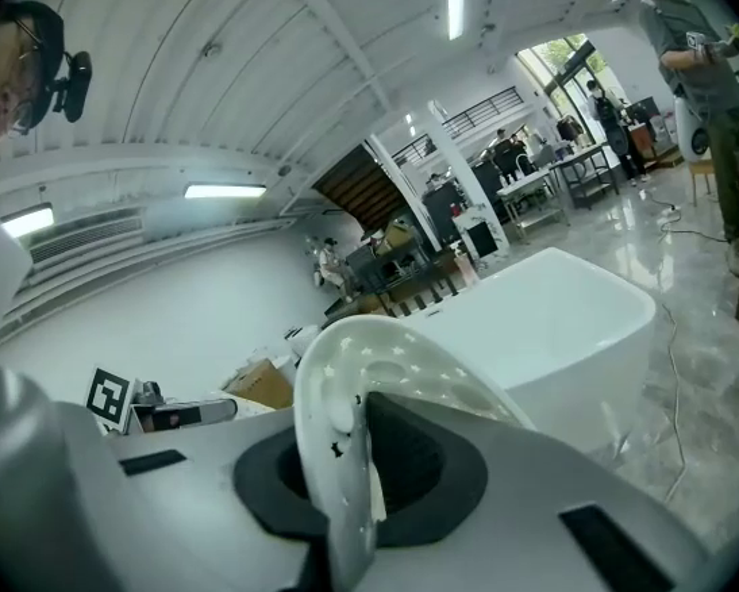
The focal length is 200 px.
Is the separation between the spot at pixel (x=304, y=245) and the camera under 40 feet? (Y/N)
Y
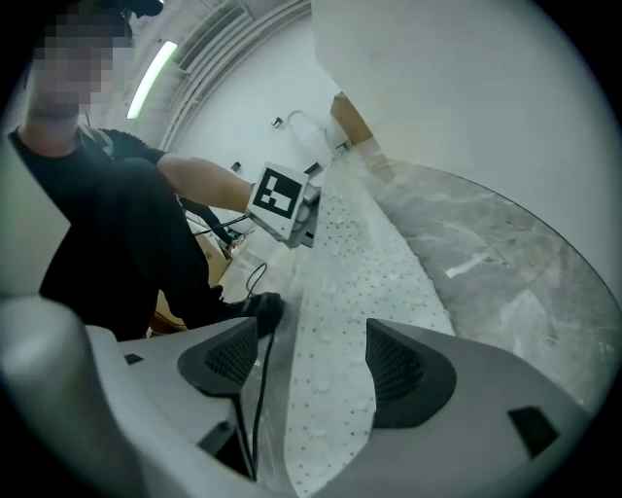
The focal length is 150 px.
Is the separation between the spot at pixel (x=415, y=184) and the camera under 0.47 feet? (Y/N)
N
